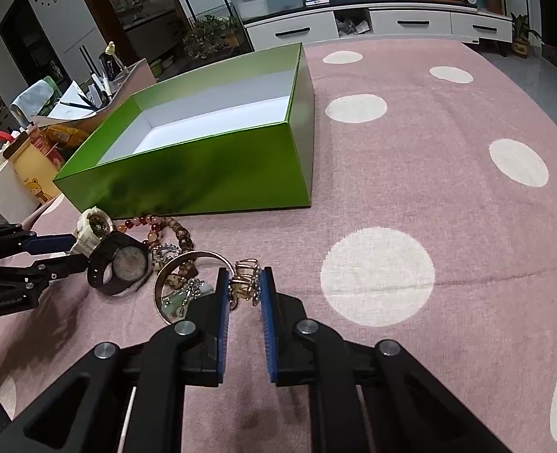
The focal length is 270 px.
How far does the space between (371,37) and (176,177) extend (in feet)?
5.941

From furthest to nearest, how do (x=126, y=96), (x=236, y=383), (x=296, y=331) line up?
(x=126, y=96)
(x=236, y=383)
(x=296, y=331)

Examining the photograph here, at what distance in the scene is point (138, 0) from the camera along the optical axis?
8.202ft

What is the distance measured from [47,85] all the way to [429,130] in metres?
0.863

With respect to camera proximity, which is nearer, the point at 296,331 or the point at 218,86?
the point at 296,331

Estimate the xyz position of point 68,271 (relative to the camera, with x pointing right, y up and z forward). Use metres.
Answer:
(-0.178, -0.043, 0.177)

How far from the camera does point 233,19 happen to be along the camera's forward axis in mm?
1512

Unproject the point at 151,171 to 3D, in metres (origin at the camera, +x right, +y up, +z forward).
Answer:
(-0.100, 0.043, 0.192)

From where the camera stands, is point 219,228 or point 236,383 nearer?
point 236,383

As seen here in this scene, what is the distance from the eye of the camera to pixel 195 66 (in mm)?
1558

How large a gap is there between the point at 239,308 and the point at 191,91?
314 millimetres

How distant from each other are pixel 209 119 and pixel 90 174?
0.197 metres

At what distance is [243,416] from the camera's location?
4.73 inches

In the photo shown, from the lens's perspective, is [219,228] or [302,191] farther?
[219,228]

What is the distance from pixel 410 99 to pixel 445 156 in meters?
0.107

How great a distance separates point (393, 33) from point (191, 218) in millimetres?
1852

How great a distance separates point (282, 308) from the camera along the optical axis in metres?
0.093

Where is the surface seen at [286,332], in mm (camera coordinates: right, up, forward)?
(3, -33, 81)

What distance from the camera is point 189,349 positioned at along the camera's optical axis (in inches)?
2.80

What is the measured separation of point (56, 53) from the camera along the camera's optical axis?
1.719 meters

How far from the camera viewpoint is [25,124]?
40.4 centimetres

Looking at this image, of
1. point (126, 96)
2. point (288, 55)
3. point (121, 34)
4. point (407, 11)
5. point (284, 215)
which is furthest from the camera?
point (121, 34)

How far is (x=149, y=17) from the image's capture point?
7.709 feet
